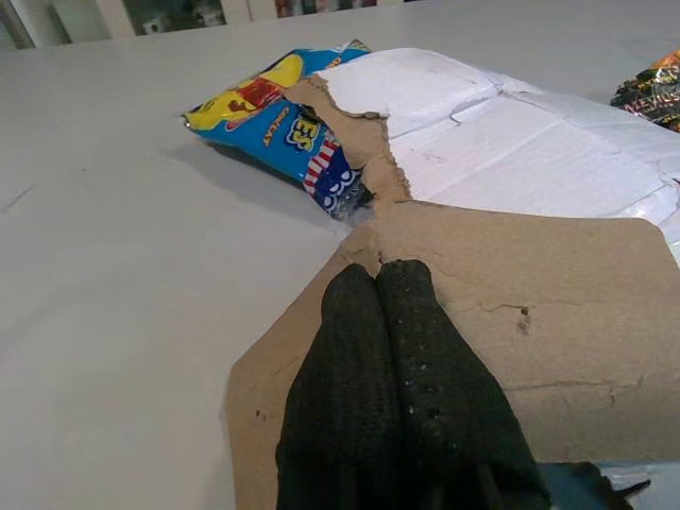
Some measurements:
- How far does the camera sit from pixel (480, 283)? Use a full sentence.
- Measured from the camera, pixel (480, 283) is 111 millimeters away.
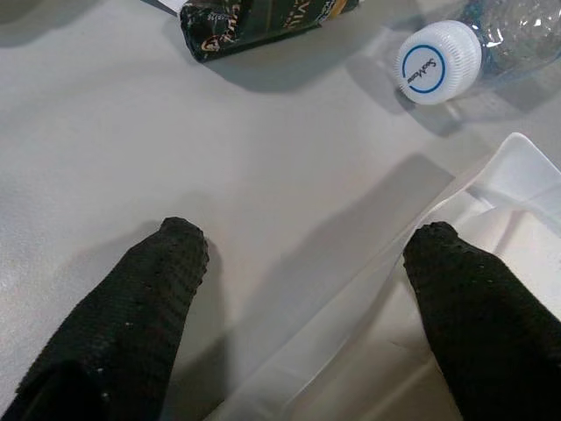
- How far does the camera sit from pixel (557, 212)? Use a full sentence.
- Measured from the camera, pixel (557, 212) is 120 millimeters away.
